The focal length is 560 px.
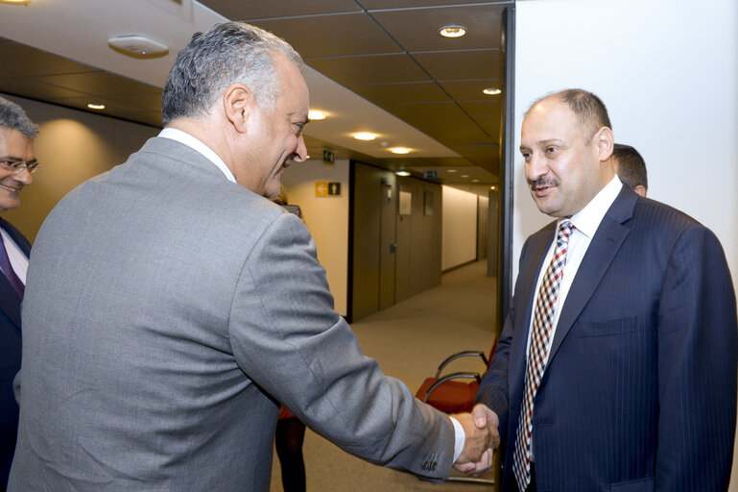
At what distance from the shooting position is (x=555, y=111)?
1650mm

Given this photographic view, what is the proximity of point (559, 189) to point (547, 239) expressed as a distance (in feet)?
1.01

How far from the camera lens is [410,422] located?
132 centimetres

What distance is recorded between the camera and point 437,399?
3.70 metres

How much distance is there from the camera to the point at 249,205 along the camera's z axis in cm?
103

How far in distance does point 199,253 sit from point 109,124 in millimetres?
6279

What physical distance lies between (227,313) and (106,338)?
0.23 metres

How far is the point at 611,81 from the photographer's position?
2.46 m

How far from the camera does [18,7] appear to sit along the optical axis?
2930 millimetres

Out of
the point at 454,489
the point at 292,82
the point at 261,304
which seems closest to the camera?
the point at 261,304

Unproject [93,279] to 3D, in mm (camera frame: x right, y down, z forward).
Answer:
(-500, 60, 1016)

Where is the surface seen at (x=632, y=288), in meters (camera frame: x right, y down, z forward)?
(0.69, 0.11, 1.47)

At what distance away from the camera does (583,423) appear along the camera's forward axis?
60.1 inches

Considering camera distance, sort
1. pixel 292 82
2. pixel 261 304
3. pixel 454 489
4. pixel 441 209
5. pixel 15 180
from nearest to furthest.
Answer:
pixel 261 304 < pixel 292 82 < pixel 15 180 < pixel 454 489 < pixel 441 209

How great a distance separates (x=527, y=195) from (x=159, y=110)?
4.53 metres

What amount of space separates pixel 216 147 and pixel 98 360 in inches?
19.0

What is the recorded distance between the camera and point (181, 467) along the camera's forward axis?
1042 mm

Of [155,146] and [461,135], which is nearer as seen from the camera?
[155,146]

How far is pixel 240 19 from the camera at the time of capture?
10.4 ft

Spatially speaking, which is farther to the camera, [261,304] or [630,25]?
[630,25]

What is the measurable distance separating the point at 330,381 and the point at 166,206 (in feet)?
1.50

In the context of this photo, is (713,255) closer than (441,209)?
Yes

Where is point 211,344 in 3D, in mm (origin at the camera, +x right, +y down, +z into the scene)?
(-283, 177, 1007)
